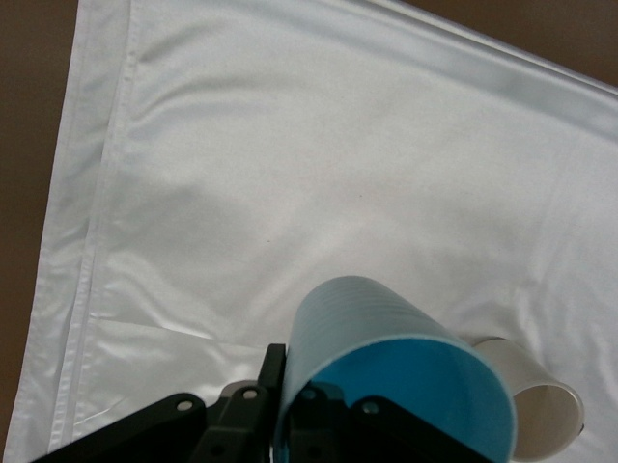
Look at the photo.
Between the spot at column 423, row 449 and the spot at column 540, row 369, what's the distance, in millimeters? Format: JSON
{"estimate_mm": 348}
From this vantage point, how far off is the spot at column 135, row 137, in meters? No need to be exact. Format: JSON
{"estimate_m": 0.34}
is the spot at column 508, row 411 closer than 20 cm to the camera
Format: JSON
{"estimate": true}
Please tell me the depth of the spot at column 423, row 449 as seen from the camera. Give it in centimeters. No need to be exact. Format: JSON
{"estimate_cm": 9}
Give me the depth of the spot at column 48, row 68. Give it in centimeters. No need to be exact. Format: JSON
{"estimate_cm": 33}
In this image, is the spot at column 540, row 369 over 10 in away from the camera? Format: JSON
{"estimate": true}
